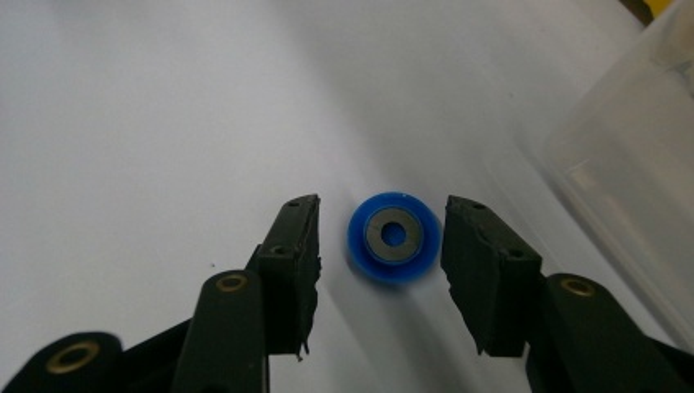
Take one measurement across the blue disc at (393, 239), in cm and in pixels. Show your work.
True size ≈ 3.0 cm
Edges: (393, 192), (393, 282)
Size in the image = 282 − 192 = 90 px
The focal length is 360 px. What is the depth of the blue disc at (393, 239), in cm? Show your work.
Distance = focal length × true size ÷ size in the image = 360 × 3.0 ÷ 90 = 12.0 cm
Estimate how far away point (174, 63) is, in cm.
15.3
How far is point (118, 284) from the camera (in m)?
0.124
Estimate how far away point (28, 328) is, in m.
0.122
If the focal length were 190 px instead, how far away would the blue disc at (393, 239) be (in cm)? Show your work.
Distance = focal length × true size ÷ size in the image = 190 × 3.0 ÷ 90 = 6.3 cm
